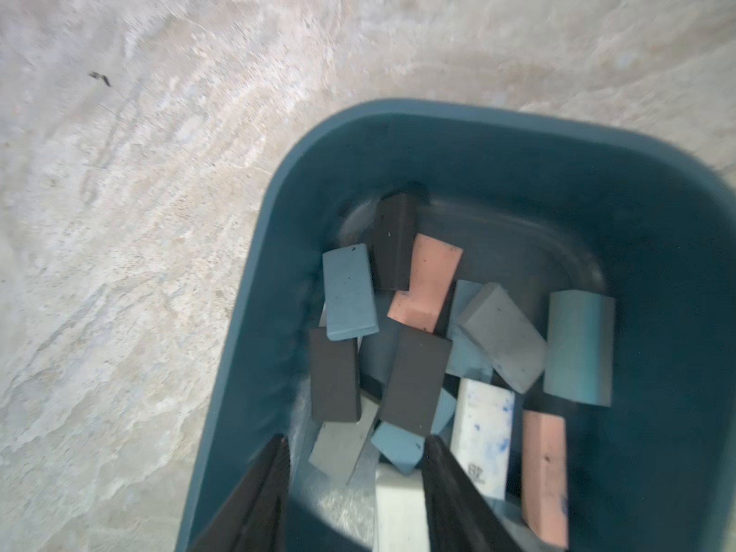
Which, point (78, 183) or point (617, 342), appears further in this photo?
point (78, 183)

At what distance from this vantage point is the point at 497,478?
14.1 cm

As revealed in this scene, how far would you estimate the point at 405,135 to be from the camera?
12.6 centimetres

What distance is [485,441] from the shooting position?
14.3 centimetres

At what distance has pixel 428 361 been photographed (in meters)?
0.148

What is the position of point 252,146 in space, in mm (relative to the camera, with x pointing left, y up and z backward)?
(75, 78, -199)

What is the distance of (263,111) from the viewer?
7.80 inches

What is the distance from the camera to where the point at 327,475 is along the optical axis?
0.174 meters

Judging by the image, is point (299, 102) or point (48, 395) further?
point (48, 395)

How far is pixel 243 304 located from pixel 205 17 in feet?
0.684

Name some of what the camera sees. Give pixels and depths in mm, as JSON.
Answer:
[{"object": "storage box", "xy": [677, 239], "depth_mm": 108}]

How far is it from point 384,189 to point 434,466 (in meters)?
0.124

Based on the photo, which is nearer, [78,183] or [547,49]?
[547,49]

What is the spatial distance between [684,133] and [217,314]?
0.874 feet

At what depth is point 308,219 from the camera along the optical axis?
14.8 centimetres

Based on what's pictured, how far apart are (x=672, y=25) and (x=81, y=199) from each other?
1.230ft

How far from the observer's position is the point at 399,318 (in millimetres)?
161

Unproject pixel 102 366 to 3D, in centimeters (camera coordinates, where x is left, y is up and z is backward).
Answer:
(18.8, -6.0, -21.3)
